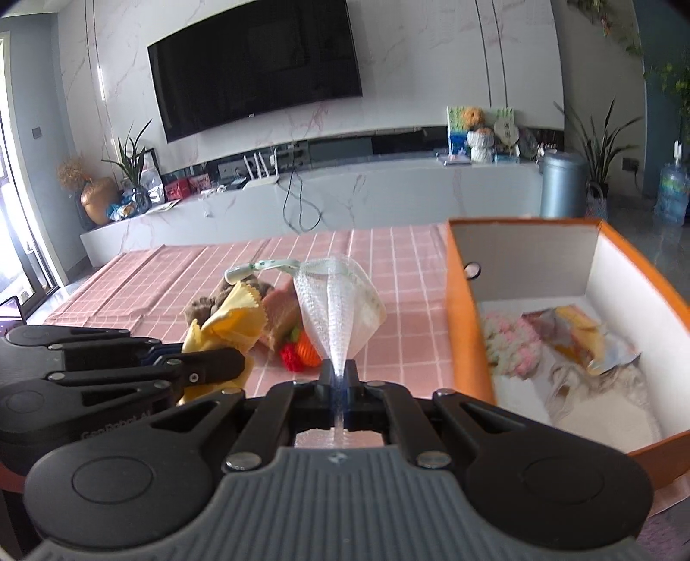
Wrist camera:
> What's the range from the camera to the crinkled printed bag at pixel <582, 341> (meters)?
Its depth is about 0.24 meters.
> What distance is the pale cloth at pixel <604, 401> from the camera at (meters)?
The depth is 0.22 meters.
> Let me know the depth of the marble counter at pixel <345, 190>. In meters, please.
That's 1.55 meters.
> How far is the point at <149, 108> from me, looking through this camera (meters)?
Roughly 1.57 meters.
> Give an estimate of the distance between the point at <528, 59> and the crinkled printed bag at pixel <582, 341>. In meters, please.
Roughly 1.80 meters in a straight line.
